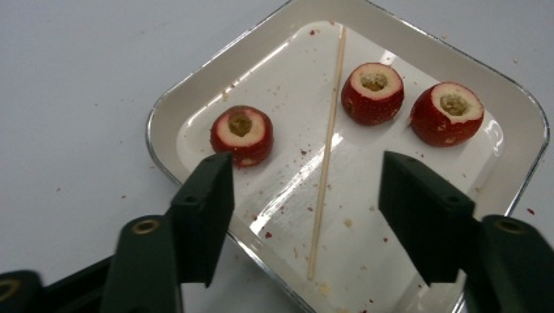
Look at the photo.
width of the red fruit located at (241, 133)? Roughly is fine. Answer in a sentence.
My estimate is 3 centimeters.
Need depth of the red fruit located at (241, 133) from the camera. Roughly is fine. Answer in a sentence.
I'd say 13 centimeters.
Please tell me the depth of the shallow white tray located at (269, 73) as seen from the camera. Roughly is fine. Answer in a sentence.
It's 16 centimeters away.
